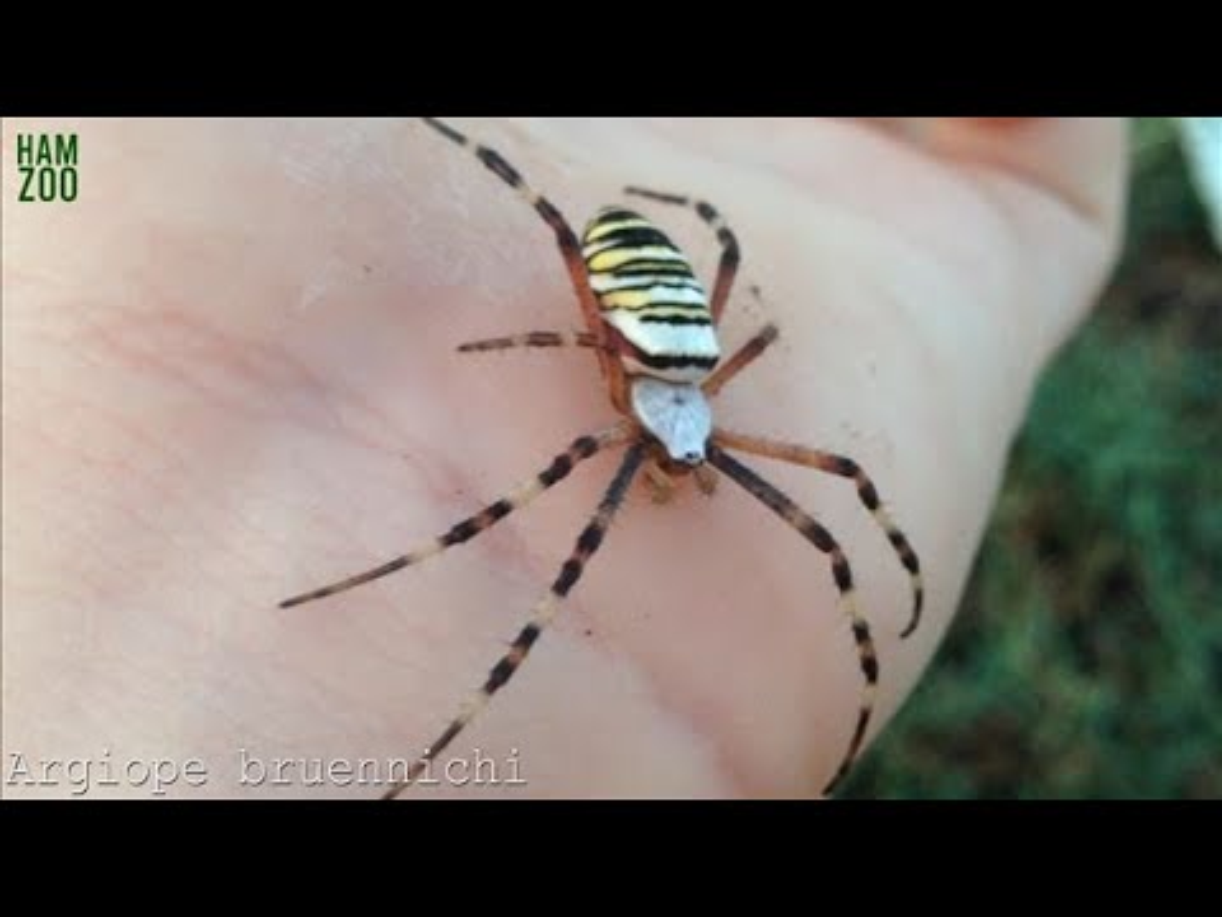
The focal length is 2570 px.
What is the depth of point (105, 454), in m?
0.138
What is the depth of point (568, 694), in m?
0.143
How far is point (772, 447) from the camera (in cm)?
16.2
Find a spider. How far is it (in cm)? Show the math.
Location: (653, 419)
Edges: (602, 210), (826, 790)
Size in the image = √((826 - 602)² + (790 - 210)²) = 622 px
Real size ≈ 3.8 cm
Depth = focal length · real size / size in the image = 2570 · 3.8 / 622 = 15.7 cm
